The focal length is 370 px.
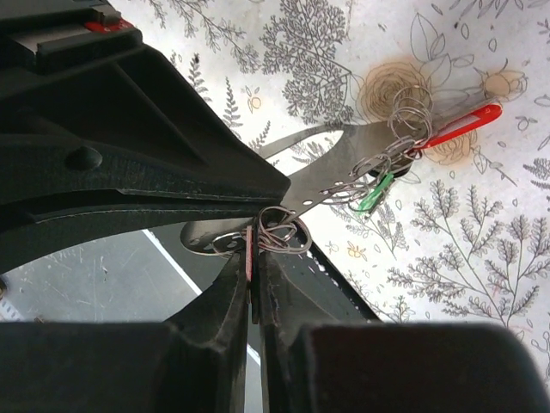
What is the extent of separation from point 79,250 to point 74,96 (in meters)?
0.346

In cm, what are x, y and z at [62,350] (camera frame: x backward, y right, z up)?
(-3.1, -1.8, -1.2)

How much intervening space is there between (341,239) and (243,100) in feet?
0.402

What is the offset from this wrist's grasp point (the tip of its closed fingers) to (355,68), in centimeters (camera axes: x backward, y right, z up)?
(-7.9, 5.7, 10.3)

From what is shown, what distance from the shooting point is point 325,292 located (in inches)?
11.65

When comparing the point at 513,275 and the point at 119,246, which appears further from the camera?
the point at 119,246

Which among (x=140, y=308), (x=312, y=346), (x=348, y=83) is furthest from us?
(x=140, y=308)

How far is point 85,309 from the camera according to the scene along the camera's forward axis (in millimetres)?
447

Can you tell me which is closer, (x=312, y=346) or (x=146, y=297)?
(x=312, y=346)

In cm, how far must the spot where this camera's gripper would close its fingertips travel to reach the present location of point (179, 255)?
21.3

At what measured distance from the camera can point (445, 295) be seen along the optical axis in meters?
0.260

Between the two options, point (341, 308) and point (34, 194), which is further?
point (341, 308)

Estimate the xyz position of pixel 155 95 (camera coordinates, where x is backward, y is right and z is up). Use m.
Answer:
(-0.144, -0.047, 0.044)

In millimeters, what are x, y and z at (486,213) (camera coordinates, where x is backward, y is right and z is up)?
(-230, 128, -4)

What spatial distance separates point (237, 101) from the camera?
26.6 cm

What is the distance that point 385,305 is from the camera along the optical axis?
28.1cm

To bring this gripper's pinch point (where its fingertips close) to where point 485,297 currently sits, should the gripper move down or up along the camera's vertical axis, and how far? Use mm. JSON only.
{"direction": "down", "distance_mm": 40}

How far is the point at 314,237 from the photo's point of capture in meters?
0.284

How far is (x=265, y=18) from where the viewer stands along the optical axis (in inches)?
9.33

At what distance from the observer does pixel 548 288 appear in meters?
0.232

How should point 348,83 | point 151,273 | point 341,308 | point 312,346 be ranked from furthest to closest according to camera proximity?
point 151,273, point 341,308, point 348,83, point 312,346

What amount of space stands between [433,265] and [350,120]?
112 mm

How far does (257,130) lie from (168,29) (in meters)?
0.098

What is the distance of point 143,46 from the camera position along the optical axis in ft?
0.458

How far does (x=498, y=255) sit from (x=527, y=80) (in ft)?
0.341

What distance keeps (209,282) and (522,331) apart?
0.242m

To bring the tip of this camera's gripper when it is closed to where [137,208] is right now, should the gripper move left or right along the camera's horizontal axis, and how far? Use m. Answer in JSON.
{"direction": "left", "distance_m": 0.038}
